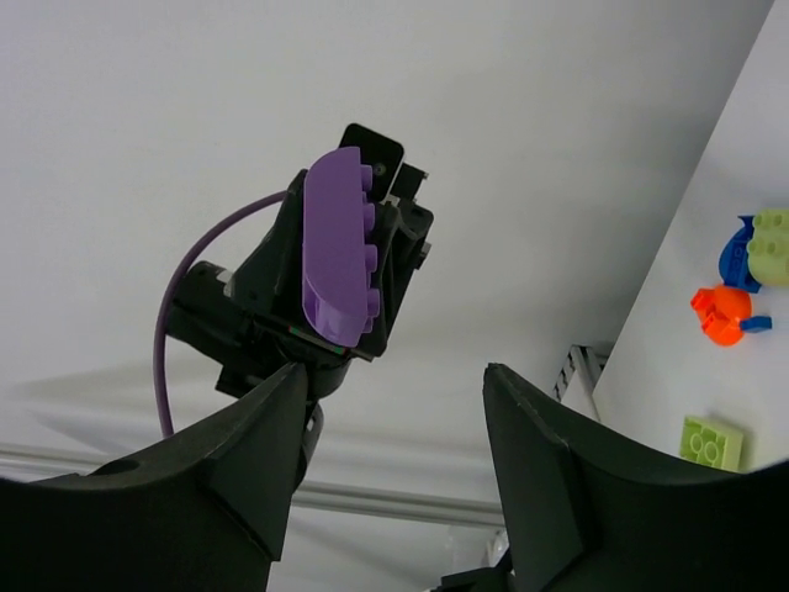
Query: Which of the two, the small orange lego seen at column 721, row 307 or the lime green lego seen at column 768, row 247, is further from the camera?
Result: That would be the small orange lego.
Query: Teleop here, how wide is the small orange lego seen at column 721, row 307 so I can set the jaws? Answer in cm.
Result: 3.6 cm wide.
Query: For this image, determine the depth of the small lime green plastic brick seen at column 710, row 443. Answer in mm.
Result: About 318 mm from the camera.
